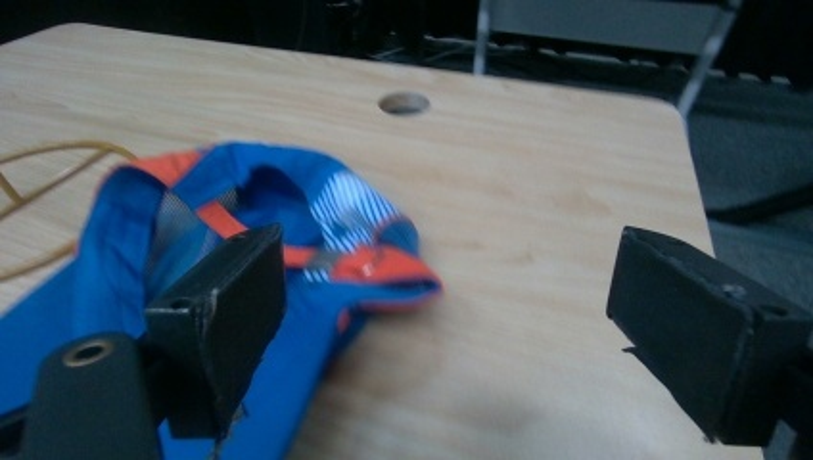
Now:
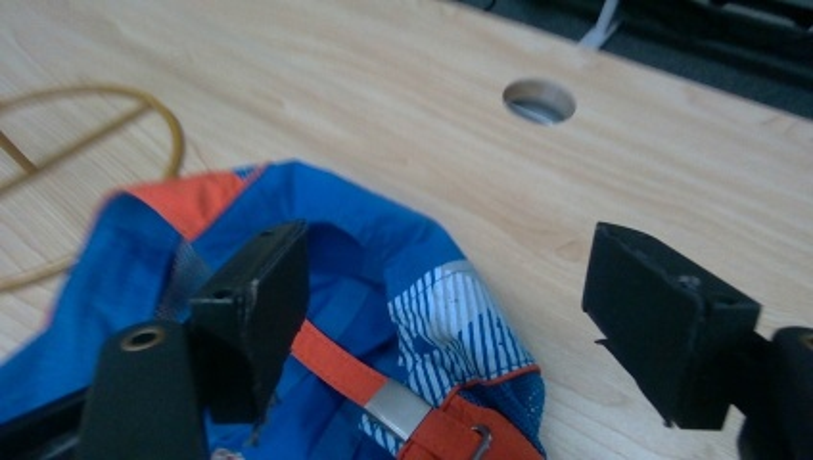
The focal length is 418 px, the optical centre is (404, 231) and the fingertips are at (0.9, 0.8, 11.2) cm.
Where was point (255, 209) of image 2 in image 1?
[212, 168]
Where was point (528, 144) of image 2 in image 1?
[401, 129]
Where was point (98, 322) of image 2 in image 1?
[108, 252]
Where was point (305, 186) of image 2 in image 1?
[243, 155]
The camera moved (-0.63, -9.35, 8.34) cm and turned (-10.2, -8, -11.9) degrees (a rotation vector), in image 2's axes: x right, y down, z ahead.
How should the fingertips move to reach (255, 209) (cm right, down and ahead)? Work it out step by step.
In image 1: (212, 168)
Lens distortion: small
With the camera's turn undone = (212, 168) rotated by (10.2, 8, 11.9) degrees = (295, 62)
Shift in y = 62 - 209 = -147 px
Pixels from centre = 62 - 231 = -169 px
Depth = (focal length * move down - pixels from centre * move ahead) / shift = (418 * (-9.35) - (-169) * 8.34) / (-147) = (-3908.3 - (-1409.46)) / (-147) = -2498.84 / (-147) = 17.0 cm
Right of the camera = (x - centre x) * depth / focal length = (255 - 404) * 17.0 / 418 = -6.1 cm
Down from the camera = (y - centre y) * depth / focal length = (209 - 231) * 17.0 / 418 = -0.9 cm
From the fingertips = (right, down, depth) - fingertips = (-6.1, -0.9, 17.0) - (0.9, 0.8, 11.2) = (-7.0, -1.7, 5.8) cm
Between the fingers? no
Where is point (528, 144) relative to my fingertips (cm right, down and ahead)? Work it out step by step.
In image 1: (401, 129)
Lens distortion: small
With the camera's turn undone = (401, 129) rotated by (10.2, 8, 11.9) degrees = (492, 52)
Shift in y = 52 - 144 = -92 px
Pixels from centre = 52 - 231 = -179 px
Depth = (focal length * move down - pixels from centre * move ahead) / shift = (418 * (-9.35) - (-179) * 8.34) / (-92) = (-3908.3 - (-1492.86)) / (-92) = -2415.44 / (-92) = 26.3 cm
Right of the camera = (x - centre x) * depth / focal length = (528 - 404) * 26.3 / 418 = 7.8 cm
Down from the camera = (y - centre y) * depth / focal length = (144 - 231) * 26.3 / 418 = -5.5 cm
From the fingertips = (right, down, depth) - fingertips = (7.8, -5.5, 26.3) - (0.9, 0.8, 11.2) = (6.9, -6.3, 15.1) cm
Between the fingers? no
